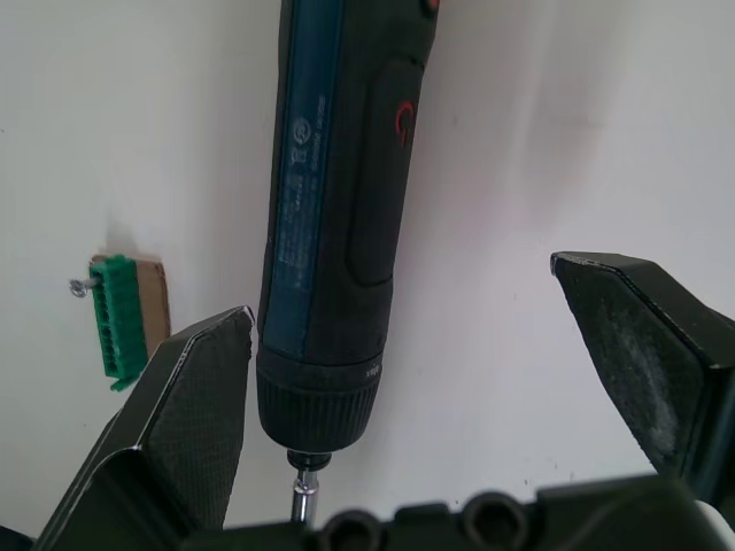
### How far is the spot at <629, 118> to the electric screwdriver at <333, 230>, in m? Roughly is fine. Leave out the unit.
0.09

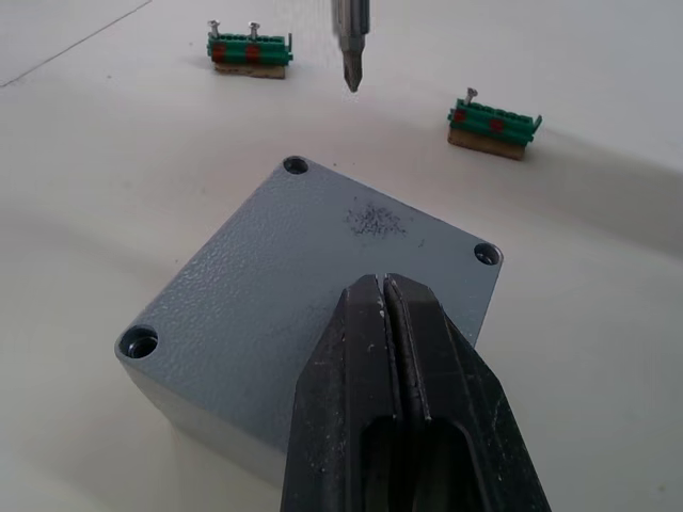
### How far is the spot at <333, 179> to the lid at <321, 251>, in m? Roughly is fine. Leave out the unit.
0.03

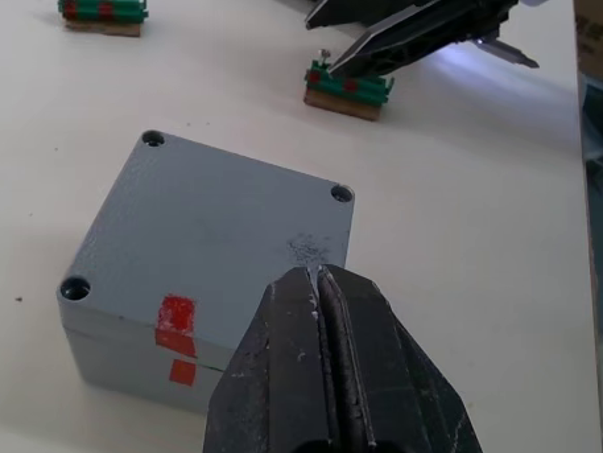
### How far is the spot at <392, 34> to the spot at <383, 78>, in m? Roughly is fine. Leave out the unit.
0.03

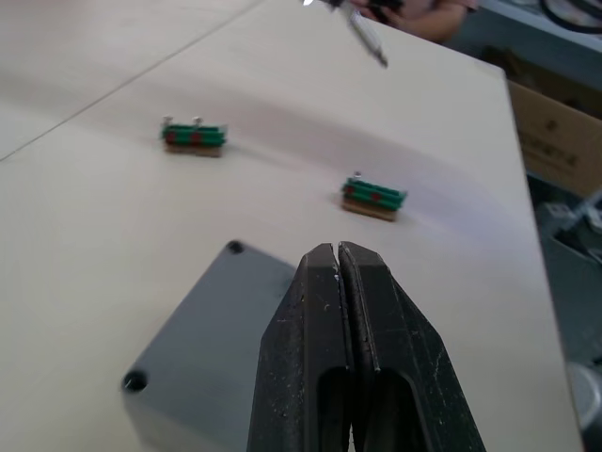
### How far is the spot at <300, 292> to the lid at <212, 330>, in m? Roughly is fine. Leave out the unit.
0.08

